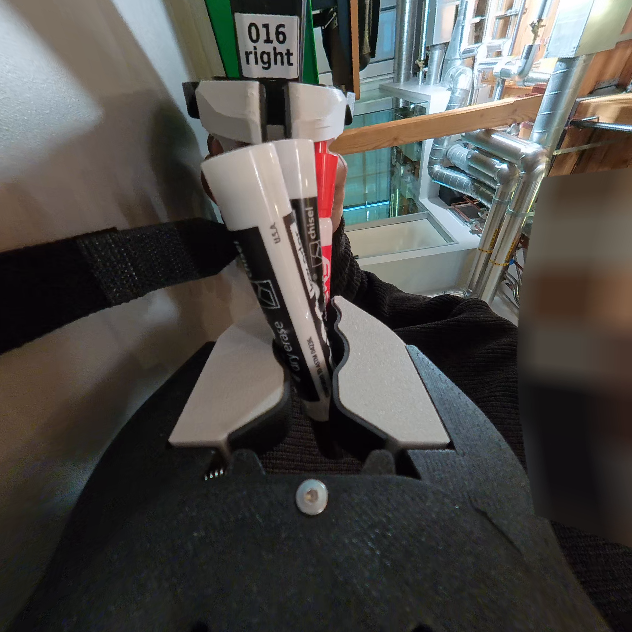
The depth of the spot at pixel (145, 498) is 5 cm.
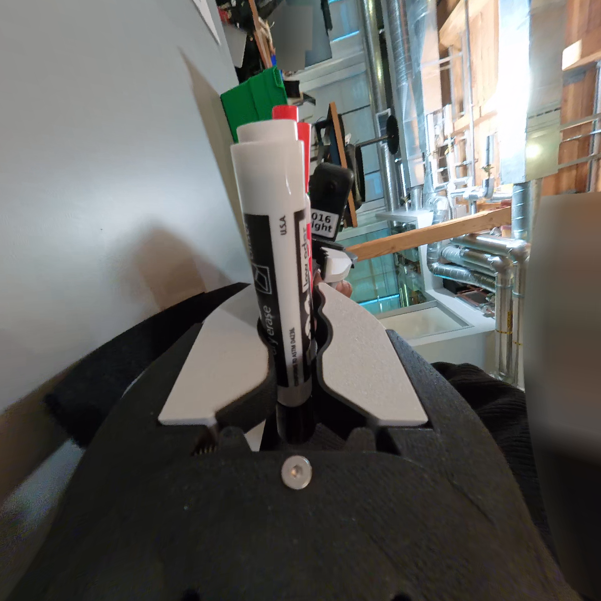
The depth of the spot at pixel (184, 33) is 31 cm.
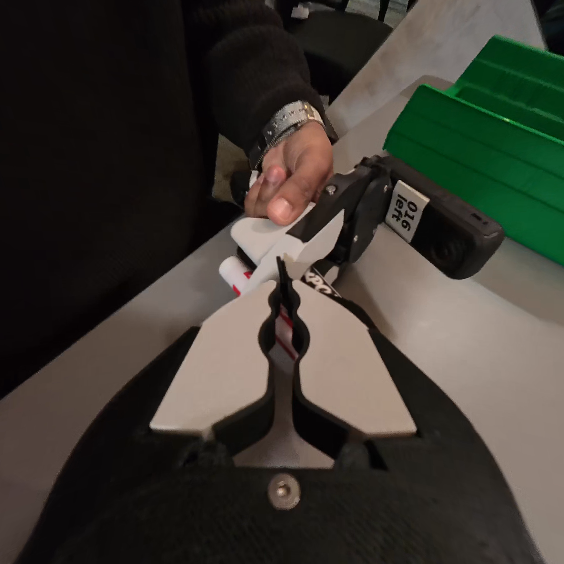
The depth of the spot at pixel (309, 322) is 10 cm.
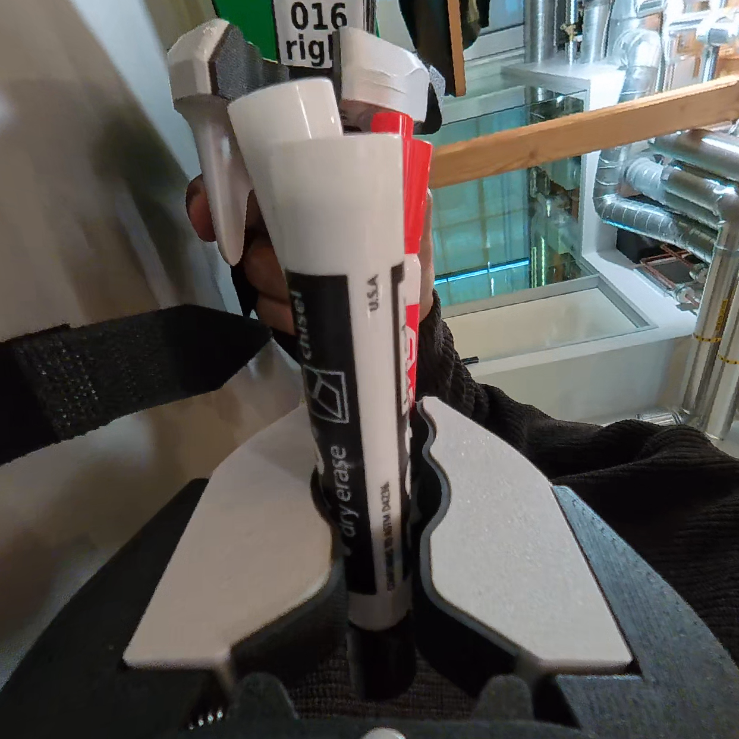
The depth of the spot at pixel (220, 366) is 12 cm.
